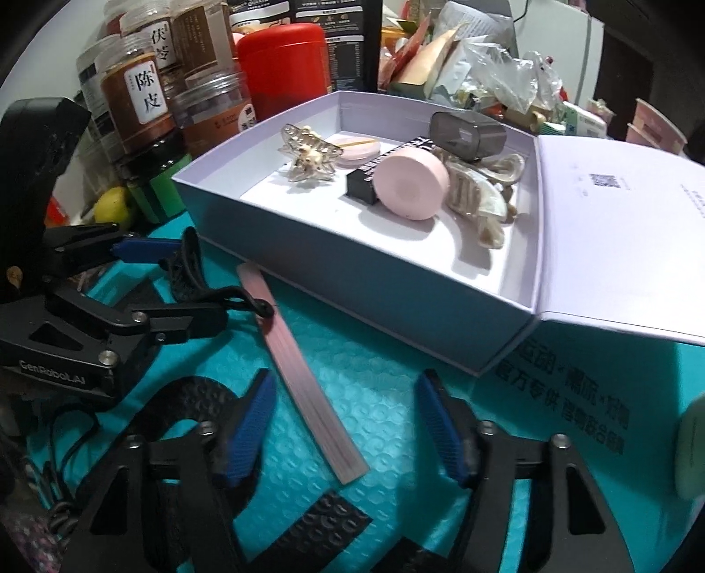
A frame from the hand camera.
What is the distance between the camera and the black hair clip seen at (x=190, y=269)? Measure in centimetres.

14.4 centimetres

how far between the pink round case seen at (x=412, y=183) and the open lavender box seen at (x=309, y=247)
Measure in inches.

3.4 inches

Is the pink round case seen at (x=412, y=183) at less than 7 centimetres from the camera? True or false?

false

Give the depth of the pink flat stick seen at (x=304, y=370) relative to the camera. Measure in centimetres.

11.6 centimetres

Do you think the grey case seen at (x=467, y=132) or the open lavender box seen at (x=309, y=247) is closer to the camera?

the open lavender box

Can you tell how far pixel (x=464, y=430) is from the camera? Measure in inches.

2.9 inches

